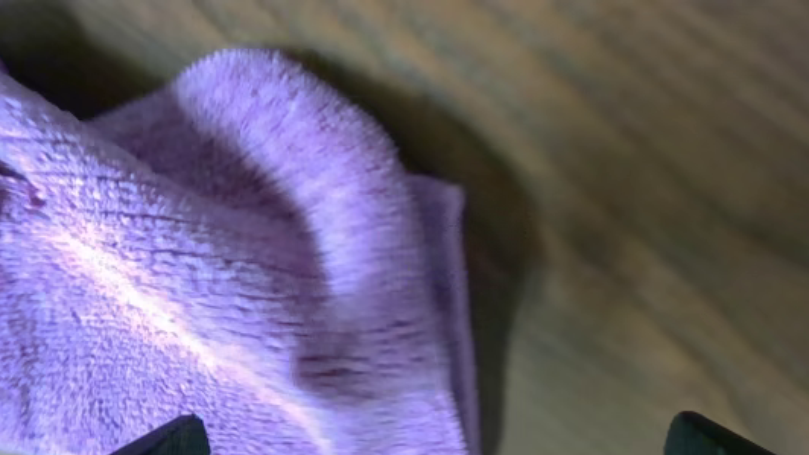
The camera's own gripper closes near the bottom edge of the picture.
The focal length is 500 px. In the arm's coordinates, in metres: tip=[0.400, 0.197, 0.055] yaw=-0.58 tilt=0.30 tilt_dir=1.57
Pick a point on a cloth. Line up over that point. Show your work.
Cloth: pixel (207, 268)
Spot straight below the gripper: (460, 361)
Offset right in the picture ≈ -0.063 m
Offset up in the picture ≈ 0.029 m
Picture right, in the arm's axes = (cos(yaw), sin(yaw)) = (cos(-0.58), sin(-0.58)) = (0.836, -0.548)
Picture up, in the arm's axes = (-sin(yaw), cos(yaw)) = (0.548, 0.836)
Move = offset right · picture right + offset up · picture up = -0.063 · (0.836, -0.548) + 0.029 · (0.548, 0.836) = (-0.037, 0.059) m
Target = tip + move = (0.400, 0.197) + (-0.037, 0.059) = (0.363, 0.256) m
Length of the move = √((-0.037)² + 0.059²) = 0.070 m
Lined up before the move (within 0.02 m)? 0.070 ≥ 0.02, so no
